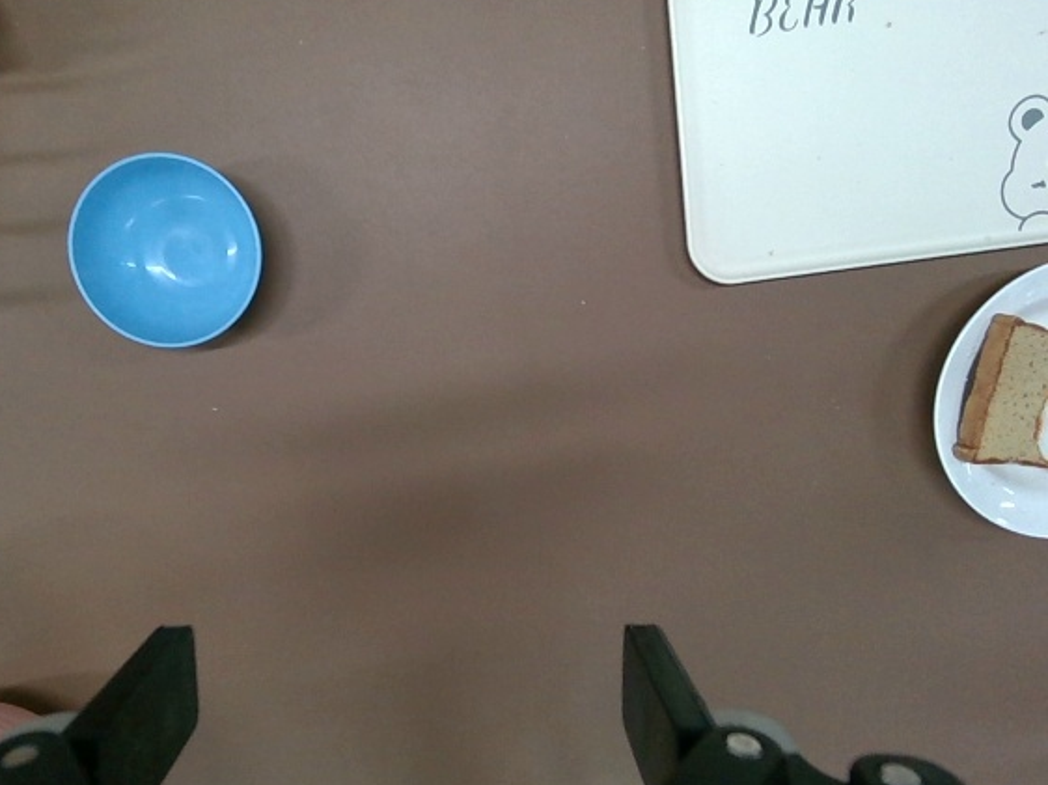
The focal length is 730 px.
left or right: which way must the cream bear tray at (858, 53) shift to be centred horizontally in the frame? Left.
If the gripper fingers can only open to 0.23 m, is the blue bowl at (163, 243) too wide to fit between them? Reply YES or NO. NO.
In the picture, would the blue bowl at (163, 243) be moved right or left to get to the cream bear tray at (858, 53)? Right.
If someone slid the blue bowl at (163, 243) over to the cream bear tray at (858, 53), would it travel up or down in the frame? Up.
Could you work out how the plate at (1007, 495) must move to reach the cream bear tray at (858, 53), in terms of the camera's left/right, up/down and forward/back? Left by 0.143 m; up by 0.334 m; back by 0.042 m.
